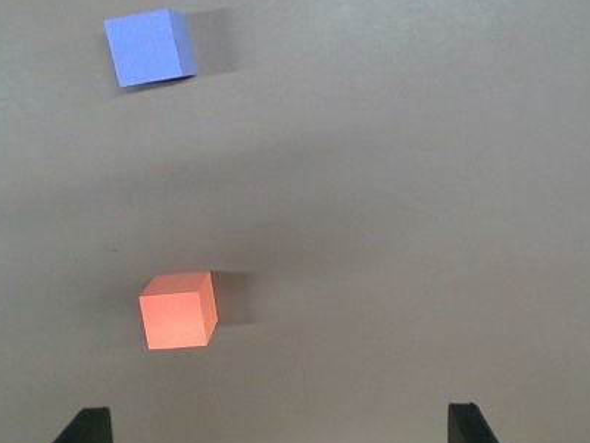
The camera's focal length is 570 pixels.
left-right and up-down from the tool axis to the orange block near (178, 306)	13 cm left; 9 cm down.
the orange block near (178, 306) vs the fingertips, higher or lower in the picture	Higher.
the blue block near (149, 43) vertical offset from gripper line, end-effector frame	16 cm up.
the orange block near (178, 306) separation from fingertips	44 cm.
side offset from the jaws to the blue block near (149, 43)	14 cm left.
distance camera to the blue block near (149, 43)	51 cm.
